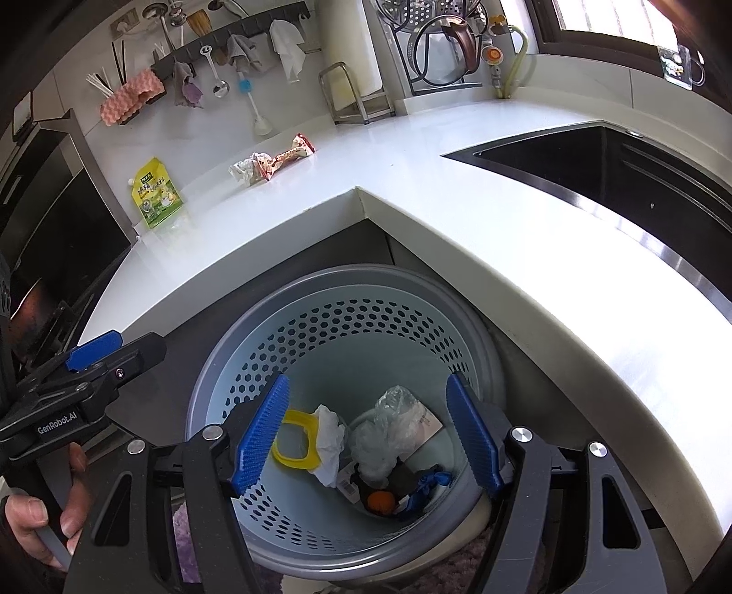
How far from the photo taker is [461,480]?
12.4 cm

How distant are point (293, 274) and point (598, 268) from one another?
0.265 metres

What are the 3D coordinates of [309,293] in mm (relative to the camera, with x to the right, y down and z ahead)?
(-60, -20, 289)

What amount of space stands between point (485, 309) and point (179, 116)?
2.750ft

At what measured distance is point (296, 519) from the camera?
215 millimetres

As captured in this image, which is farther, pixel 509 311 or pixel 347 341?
pixel 347 341

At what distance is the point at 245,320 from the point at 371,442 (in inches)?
8.62

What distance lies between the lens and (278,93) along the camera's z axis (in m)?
0.566

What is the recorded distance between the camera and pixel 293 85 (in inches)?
22.27

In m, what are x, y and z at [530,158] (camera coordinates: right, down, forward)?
(0.200, -0.189, 0.265)

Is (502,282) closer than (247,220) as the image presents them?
Yes

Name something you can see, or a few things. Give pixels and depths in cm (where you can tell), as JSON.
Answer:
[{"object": "crumpled tissue", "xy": [244, 169], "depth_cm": 38.5}, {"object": "snack wrapper", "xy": [292, 153], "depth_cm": 39.9}, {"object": "dark sink", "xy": [616, 169]}, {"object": "yellow-green pouch", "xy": [155, 192], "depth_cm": 55.8}, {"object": "grey-blue perforated waste basket", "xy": [292, 310], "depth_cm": 29.6}]

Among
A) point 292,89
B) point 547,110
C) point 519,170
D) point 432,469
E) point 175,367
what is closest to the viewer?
point 519,170

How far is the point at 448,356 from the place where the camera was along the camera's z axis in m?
0.253

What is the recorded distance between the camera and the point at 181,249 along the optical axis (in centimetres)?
31.1

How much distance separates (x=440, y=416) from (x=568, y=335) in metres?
0.311

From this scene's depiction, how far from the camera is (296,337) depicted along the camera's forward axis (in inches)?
12.48

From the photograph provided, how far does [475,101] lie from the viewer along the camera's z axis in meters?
0.516
